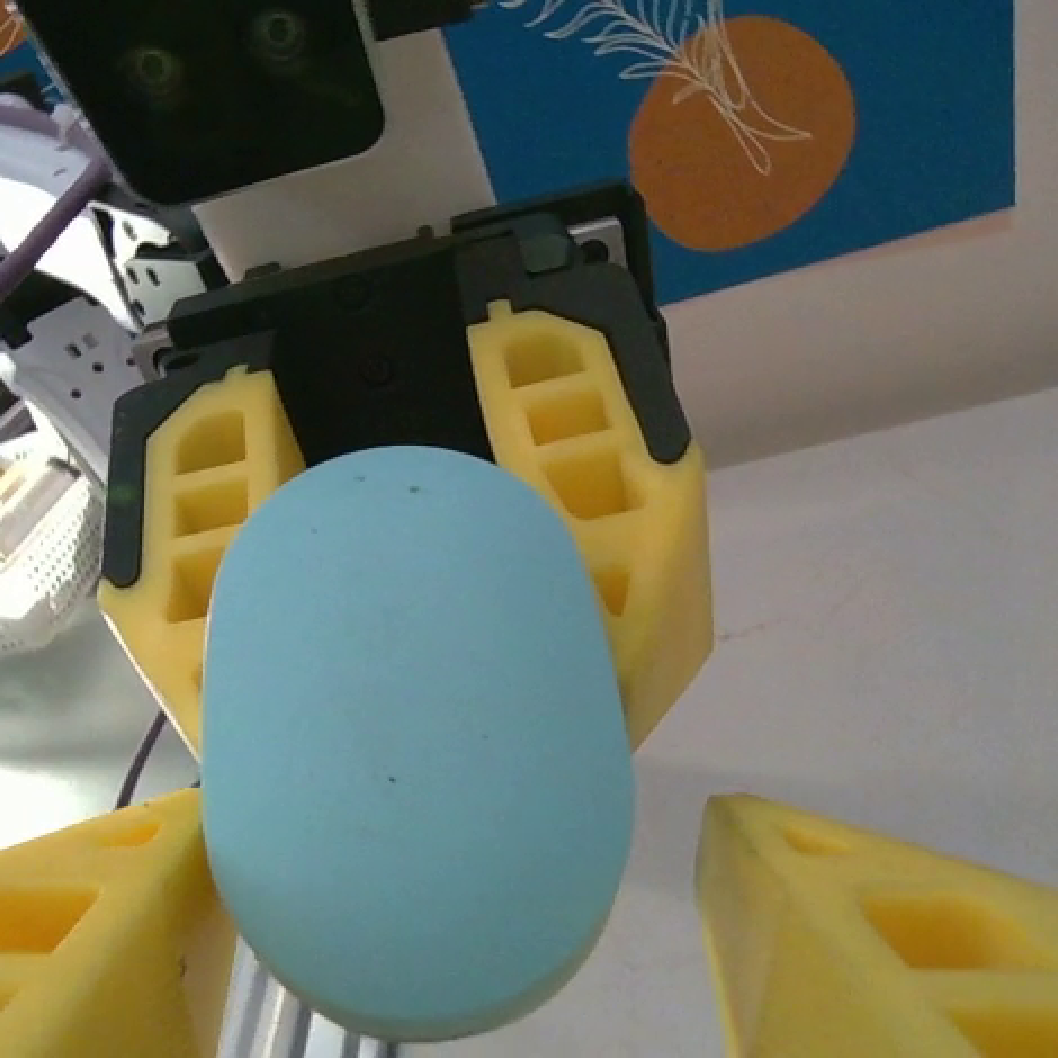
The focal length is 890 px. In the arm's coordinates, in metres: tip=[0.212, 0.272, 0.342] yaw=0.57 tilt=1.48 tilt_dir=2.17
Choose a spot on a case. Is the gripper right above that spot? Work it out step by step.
Case: pixel (413, 743)
Spot straight below the gripper: (476, 834)
Error right in the image ≈ 0.001 m
Error up in the image ≈ -0.008 m, ignoring height (the point only appears above the landing spot because of the viewpoint)
Image right, in the arm's axes = (cos(yaw), sin(yaw)) = (cos(0.57), sin(0.57)) = (0.842, 0.540)
Image up, in the arm's axes = (-sin(yaw), cos(yaw)) = (-0.540, 0.842)
Move = error right × image right + error up × image up = 0.001 × (0.842, 0.540) + (-0.008) × (-0.540, 0.842) = (0.005, -0.006) m
Goal = tip + move = (0.212, 0.272) + (0.005, -0.006) = (0.217, 0.266) m
Distance to move = √(0.005² + (-0.006)²) = 0.008 m
Lined up (within 0.02 m)? 0.008 < 0.02, so yes
